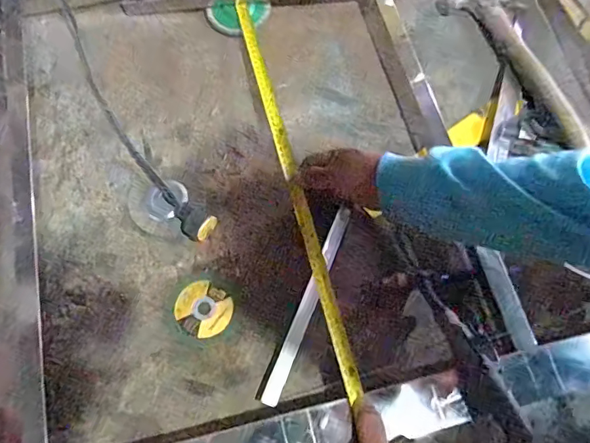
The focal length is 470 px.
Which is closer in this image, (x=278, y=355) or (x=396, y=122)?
(x=278, y=355)

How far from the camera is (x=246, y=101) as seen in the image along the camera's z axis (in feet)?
2.16

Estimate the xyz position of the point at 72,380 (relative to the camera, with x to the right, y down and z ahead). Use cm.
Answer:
(-24.8, 17.7, 51.8)

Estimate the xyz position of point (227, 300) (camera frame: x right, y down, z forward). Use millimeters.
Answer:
(-81, 95, 559)

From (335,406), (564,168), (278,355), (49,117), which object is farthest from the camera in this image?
(49,117)

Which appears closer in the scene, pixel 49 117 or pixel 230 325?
pixel 230 325

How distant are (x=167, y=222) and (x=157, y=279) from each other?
0.07 meters

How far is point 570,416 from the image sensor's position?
0.51 m

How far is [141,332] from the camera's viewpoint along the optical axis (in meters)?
0.55

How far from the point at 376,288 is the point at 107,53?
19.82 inches

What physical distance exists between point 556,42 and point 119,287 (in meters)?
0.71

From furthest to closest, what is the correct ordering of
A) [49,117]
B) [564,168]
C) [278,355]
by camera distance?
[49,117]
[278,355]
[564,168]

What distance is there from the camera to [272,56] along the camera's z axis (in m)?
0.68

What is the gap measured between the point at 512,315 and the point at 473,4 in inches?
18.54

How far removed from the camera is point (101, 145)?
628mm

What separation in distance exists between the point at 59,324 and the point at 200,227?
0.639 feet

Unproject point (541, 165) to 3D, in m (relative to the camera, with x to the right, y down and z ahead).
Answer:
(0.226, -0.051, 0.431)

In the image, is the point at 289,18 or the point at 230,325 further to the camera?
the point at 289,18

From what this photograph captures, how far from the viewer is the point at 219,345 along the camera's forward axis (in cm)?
54.0

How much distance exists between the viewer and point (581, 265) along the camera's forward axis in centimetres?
51.8

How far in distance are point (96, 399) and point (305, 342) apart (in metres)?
0.24

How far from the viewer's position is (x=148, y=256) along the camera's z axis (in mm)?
575

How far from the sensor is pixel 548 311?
21.23 inches
